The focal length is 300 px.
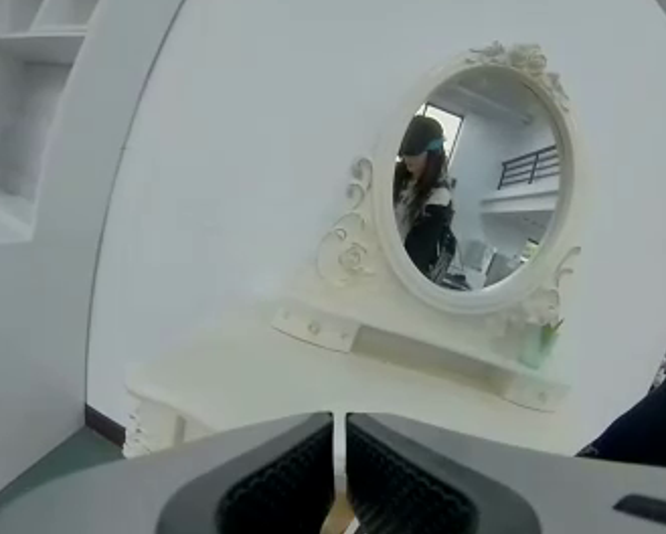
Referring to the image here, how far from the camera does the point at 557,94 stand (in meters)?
0.594

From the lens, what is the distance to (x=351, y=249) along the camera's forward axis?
0.698 meters

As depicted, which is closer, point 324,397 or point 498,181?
point 324,397

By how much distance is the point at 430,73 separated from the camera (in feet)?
2.068

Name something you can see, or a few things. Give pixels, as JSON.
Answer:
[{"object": "oval mirror", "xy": [486, 195]}]

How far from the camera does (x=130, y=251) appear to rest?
0.822 meters

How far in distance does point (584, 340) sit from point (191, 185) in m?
1.154

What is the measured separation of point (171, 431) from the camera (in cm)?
37.5

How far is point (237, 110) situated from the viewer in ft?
2.351

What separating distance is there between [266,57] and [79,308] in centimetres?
93.4

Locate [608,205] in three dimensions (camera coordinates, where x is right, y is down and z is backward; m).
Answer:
(0.733, -0.164, -0.633)

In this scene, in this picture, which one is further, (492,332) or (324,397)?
(492,332)

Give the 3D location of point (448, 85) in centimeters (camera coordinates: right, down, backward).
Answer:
(27.2, -43.5, -63.6)

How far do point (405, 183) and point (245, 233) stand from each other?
41.0 centimetres

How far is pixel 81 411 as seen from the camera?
2.997ft

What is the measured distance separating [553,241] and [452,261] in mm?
271

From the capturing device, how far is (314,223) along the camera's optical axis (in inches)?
28.35

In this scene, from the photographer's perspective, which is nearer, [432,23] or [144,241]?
[432,23]
